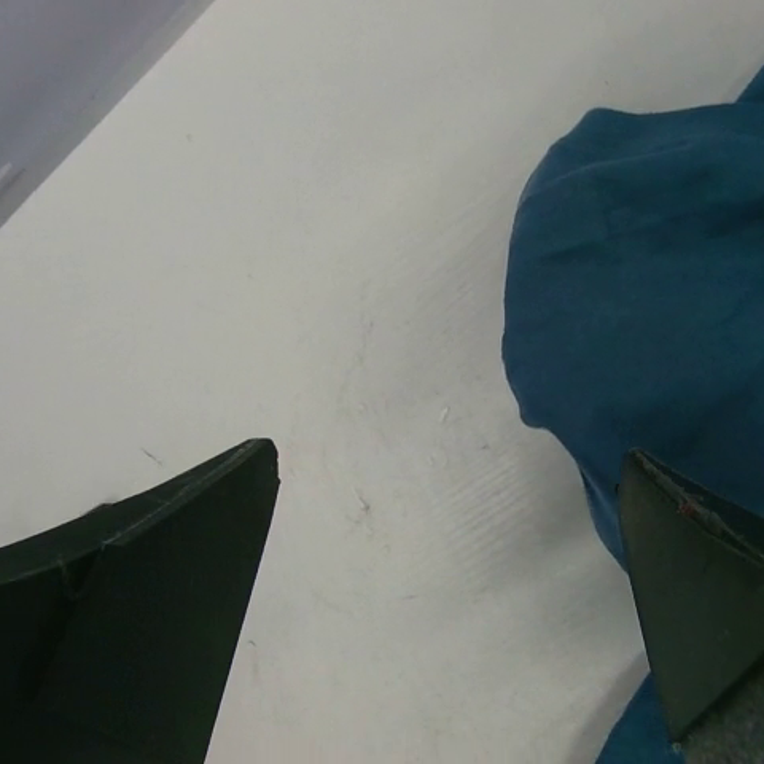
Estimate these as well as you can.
Q1. The garment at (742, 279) within 30 cm of the fingers' ends?
A1. Yes.

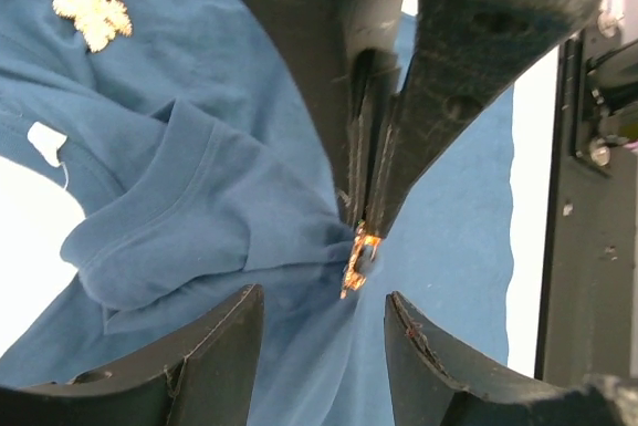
Q2. The garment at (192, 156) within 9 cm of the fingers' ends?
A2. No.

